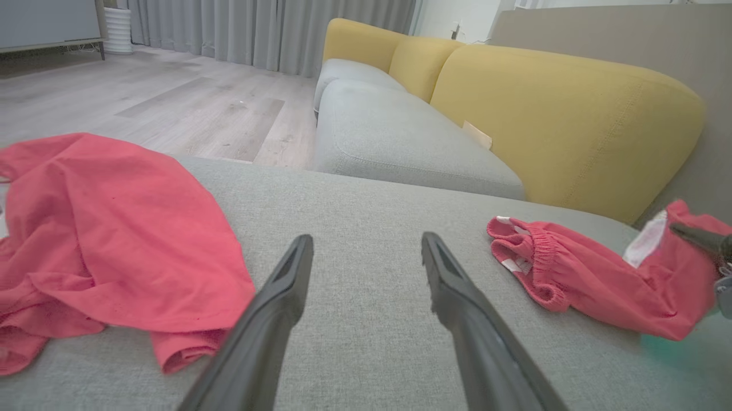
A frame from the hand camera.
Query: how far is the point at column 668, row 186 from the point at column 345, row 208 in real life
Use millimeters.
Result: They're about 915 millimeters apart.
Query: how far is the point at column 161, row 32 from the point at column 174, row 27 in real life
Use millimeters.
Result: They're about 159 millimeters apart.
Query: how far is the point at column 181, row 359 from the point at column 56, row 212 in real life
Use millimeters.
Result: They're about 149 millimeters apart.
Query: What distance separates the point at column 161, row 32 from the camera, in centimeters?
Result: The point at column 161, row 32 sits about 292.7 centimeters away.
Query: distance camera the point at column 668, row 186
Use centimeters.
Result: 70.9 centimeters.
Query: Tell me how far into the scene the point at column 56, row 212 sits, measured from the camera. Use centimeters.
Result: 19.2 centimeters or so.
